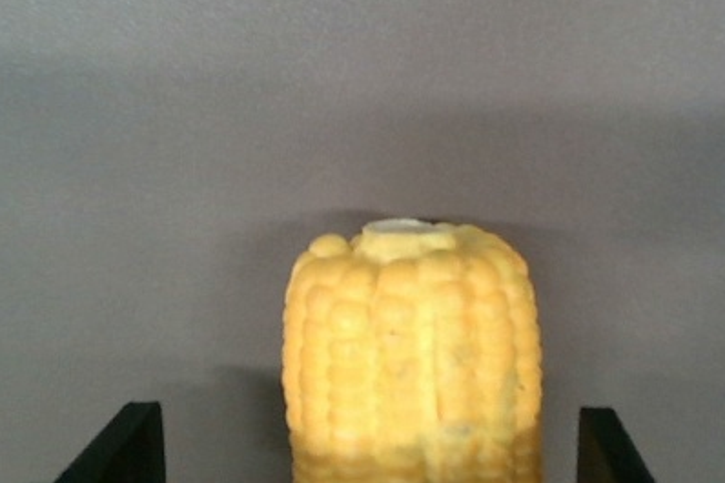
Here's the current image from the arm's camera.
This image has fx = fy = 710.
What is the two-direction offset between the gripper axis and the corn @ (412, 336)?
Right 0.9 cm, up 3.5 cm
